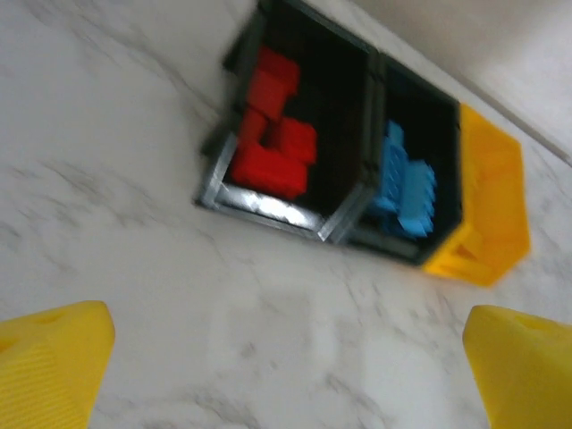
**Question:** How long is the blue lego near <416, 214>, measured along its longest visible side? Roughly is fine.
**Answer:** About 7 cm.

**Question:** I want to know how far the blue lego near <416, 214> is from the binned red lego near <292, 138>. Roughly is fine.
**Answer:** About 13 cm.

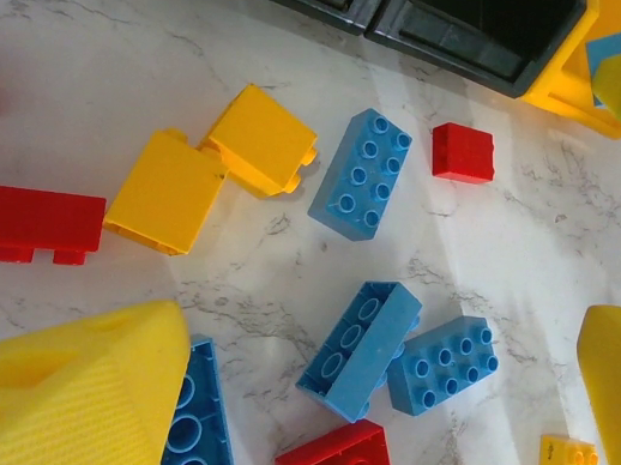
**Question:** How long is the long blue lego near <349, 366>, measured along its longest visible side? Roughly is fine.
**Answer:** About 6 cm.

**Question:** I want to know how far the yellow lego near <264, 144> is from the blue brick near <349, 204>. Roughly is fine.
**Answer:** About 5 cm.

